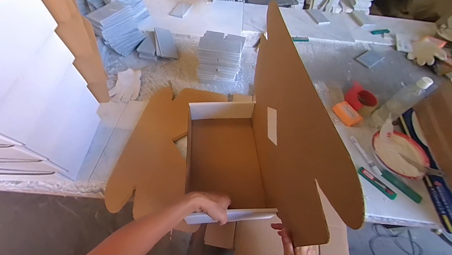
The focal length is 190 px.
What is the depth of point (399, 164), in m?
0.588
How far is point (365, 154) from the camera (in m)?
0.623
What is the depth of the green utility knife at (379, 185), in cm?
58.2
